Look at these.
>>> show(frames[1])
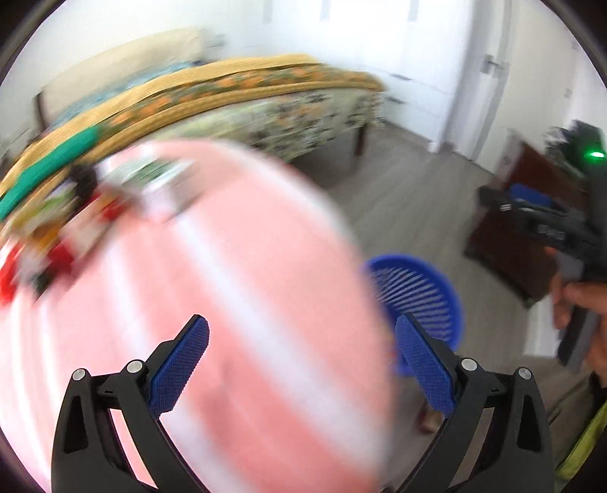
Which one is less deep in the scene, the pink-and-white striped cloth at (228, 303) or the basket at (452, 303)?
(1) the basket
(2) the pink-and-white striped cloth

2

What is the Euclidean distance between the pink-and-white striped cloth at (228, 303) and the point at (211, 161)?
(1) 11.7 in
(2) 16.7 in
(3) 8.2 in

3

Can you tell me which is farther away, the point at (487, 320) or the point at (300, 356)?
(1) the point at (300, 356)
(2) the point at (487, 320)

2

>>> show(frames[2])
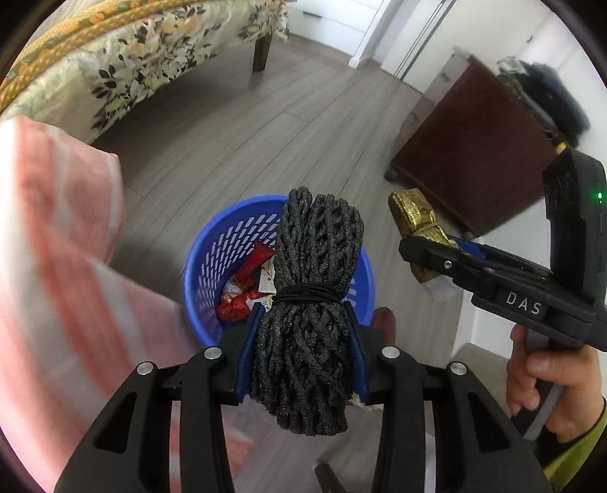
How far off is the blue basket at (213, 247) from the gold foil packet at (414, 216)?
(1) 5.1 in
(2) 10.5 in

2

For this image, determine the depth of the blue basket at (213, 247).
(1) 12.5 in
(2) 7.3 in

1

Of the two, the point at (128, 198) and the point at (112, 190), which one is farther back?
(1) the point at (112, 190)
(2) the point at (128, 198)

2

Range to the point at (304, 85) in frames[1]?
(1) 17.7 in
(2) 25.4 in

2

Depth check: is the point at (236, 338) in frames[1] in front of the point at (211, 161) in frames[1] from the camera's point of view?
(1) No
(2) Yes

2

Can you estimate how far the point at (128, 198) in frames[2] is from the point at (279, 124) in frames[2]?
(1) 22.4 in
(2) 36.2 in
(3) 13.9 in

1

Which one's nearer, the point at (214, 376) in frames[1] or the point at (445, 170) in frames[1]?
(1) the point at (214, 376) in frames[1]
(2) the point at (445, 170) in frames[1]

1

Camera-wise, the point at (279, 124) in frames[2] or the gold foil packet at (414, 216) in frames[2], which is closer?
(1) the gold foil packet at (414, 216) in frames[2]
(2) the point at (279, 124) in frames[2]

1

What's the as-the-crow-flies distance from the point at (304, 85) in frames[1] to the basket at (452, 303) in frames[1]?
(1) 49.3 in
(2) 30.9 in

2

